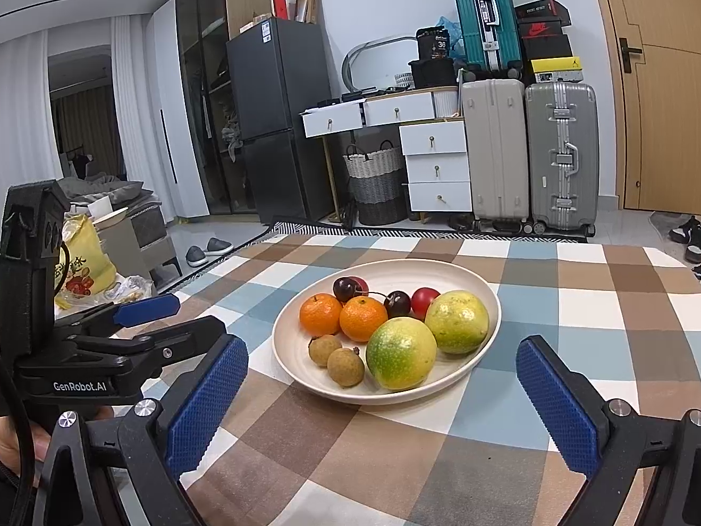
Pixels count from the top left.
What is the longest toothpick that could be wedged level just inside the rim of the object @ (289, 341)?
Roughly 19 cm.

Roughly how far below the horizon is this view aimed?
Roughly 24 deg.

